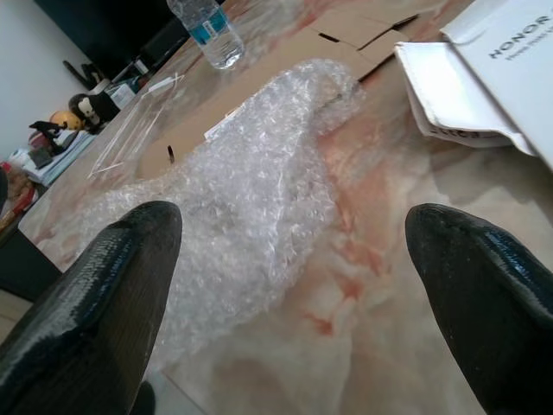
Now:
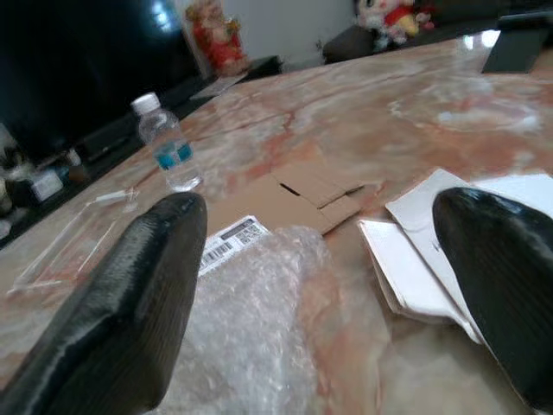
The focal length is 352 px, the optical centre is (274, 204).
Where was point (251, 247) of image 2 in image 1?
[265, 88]
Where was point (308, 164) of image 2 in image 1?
[353, 7]
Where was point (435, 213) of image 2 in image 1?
on the gripper
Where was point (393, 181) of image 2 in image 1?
[458, 0]
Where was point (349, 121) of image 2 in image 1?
out of view
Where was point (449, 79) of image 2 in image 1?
out of view
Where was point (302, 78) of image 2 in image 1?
out of view
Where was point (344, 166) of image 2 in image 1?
out of view
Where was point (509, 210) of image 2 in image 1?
out of view
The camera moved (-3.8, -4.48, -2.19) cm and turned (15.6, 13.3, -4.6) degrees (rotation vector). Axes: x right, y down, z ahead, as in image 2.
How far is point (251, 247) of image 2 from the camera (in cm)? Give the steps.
In image 1: (265, 88)
Lens distortion: small
With the camera's turn undone = (265, 88) rotated by (-15.6, -13.3, 4.6) degrees = (189, 183)
Parallax in y = 183 - 247 = -64 px
Pixels from centre = 183 - 204 = -21 px
Depth = (focal length · move down - pixels from centre · move ahead) / parallax = (352 · (-4.48) - (-21) · (-2.19)) / (-64) = (-1576.96 - 45.99) / (-64) = -1622.95 / (-64) = 25.4 cm
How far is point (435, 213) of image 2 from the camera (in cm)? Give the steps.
In image 1: it moves with the camera, so can't triangulate
Estimated depth ≈ 10.2 cm
